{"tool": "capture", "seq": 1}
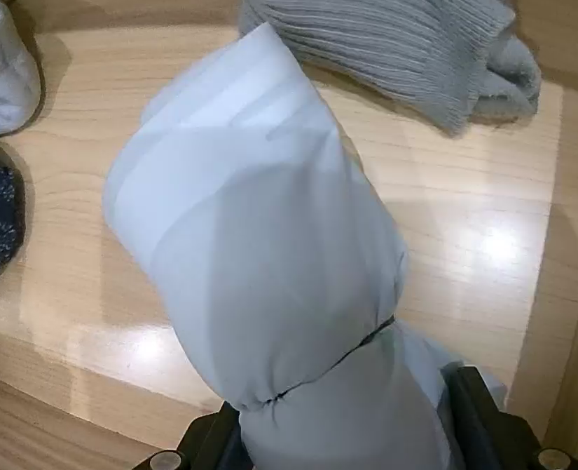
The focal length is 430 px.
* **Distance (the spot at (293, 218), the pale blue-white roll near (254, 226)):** 0.8 centimetres.
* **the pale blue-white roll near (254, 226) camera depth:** 8.3 centimetres.
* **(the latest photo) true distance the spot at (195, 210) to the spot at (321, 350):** 3.7 centimetres.
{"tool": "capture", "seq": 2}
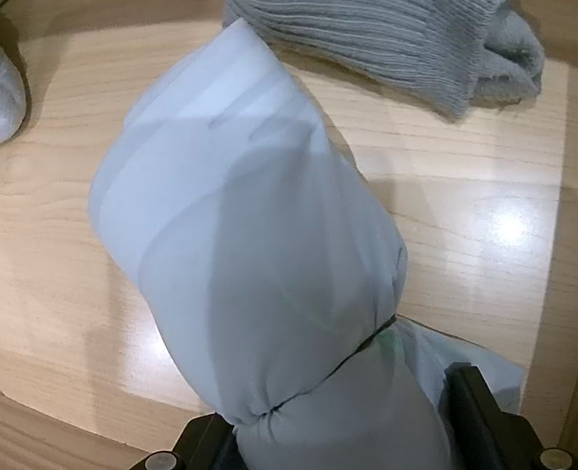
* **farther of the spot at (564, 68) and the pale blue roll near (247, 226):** The spot at (564, 68).
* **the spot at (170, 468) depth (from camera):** 6.9 centimetres.
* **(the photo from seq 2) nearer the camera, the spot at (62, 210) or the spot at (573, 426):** The spot at (573, 426).
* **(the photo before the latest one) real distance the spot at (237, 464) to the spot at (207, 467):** 1.1 centimetres.
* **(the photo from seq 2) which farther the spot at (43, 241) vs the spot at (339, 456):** The spot at (43, 241).
